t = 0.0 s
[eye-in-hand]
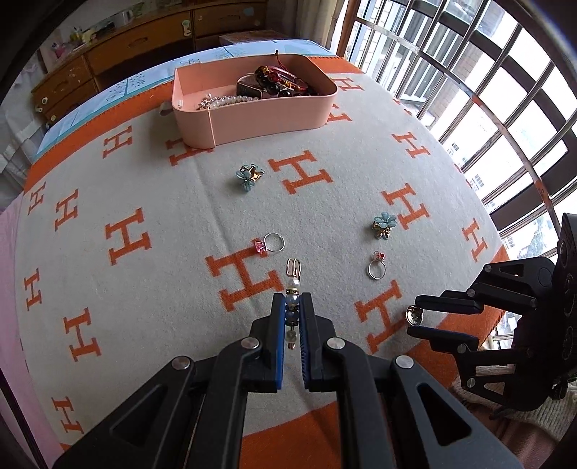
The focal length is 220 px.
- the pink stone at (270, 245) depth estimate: 7 inches
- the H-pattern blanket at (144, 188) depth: 7 inches
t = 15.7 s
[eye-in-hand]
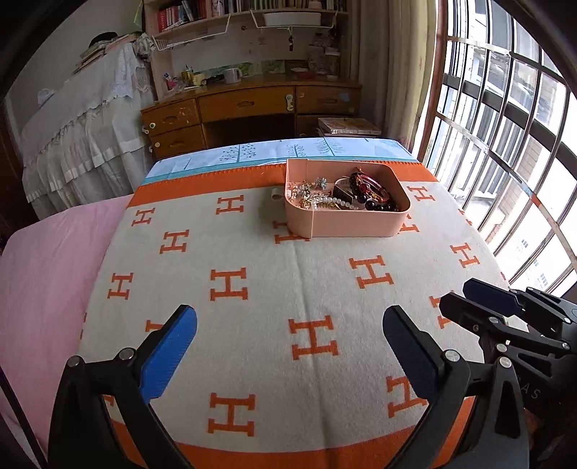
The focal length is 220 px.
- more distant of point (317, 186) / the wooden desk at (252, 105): The wooden desk at (252, 105)
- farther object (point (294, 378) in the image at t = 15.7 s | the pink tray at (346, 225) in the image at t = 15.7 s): The pink tray at (346, 225) in the image at t = 15.7 s
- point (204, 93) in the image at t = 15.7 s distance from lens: 34 inches
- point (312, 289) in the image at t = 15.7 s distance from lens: 10 inches
